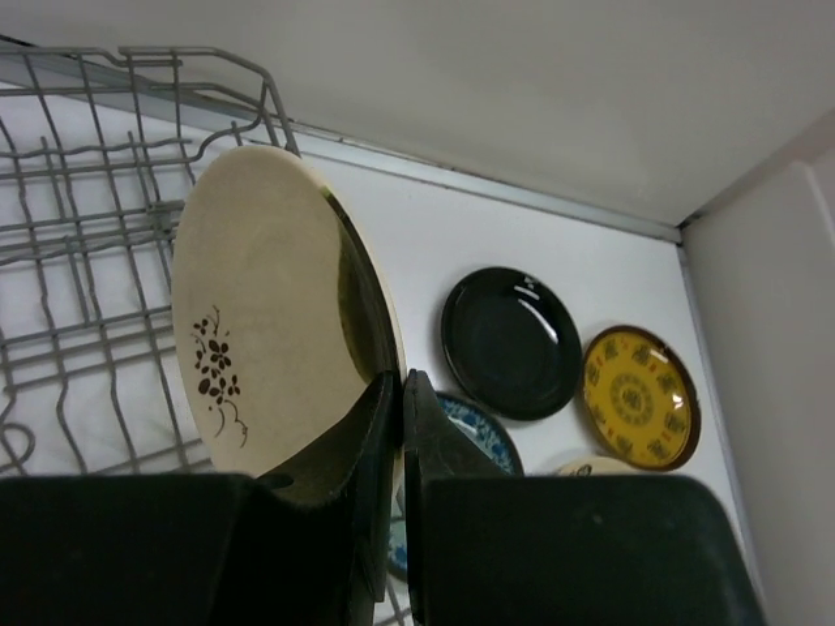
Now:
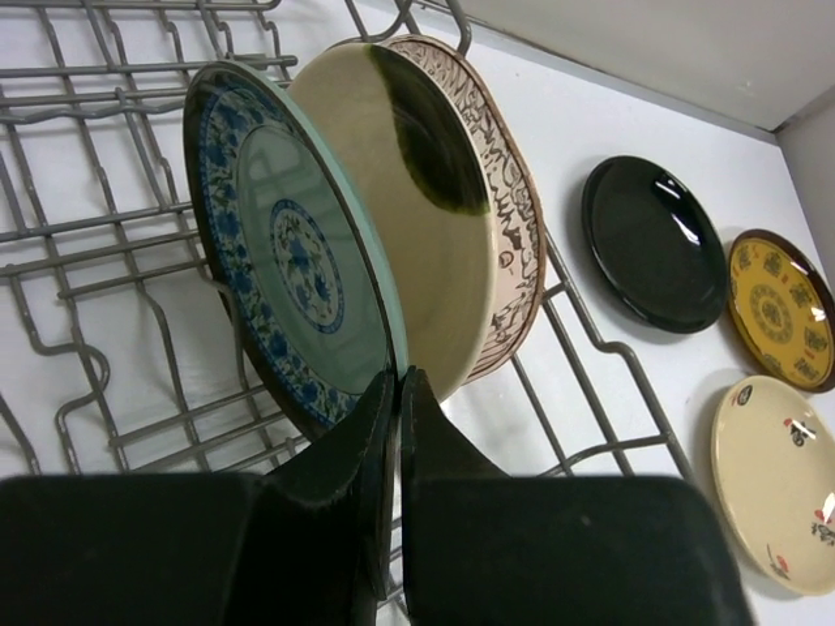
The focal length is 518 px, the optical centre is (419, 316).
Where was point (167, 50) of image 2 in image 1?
[109, 201]
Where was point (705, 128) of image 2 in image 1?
[595, 231]
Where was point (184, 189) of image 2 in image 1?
[107, 308]
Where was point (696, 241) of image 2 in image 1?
[554, 339]
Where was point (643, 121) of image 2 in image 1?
[529, 229]
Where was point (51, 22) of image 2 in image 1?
[25, 188]
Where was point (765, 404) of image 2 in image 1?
hidden
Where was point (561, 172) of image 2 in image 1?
[437, 280]
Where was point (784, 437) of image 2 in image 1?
hidden
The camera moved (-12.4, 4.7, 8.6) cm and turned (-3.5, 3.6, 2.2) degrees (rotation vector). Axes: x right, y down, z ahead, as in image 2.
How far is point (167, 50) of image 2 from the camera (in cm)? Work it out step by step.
Match in image 1: (109, 201)
Lens distortion: small
Corrected for the turn = (109, 201) rotated by (3.5, -3.6, -2.2) degrees = (53, 175)
Disparity in y = 175 - 50 = 125 px
Pixels from centre = 175 - 316 = -141 px
Depth = (focal length · move down - pixels from centre · move ahead) / disparity = (518 · 4.7 - (-141) · 8.6) / 125 = (2434.6 - (-1212.6)) / 125 = 3647.2 / 125 = 29.2 cm
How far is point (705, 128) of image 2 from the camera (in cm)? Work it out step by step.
Match in image 1: (595, 231)
Lens distortion: small
Corrected for the turn = (595, 231) rotated by (3.5, -3.6, -2.2) degrees = (557, 194)
Disparity in x = 557 - 705 = -148 px
Pixels from centre = 557 - 419 = 138 px
Depth = (focal length · move right - pixels from centre · move ahead) / disparity = (518 · (-12.4) - 138 · 8.6) / (-148) = (-6423.2 - 1186.8) / (-148) = -7610 / (-148) = 51.4 cm
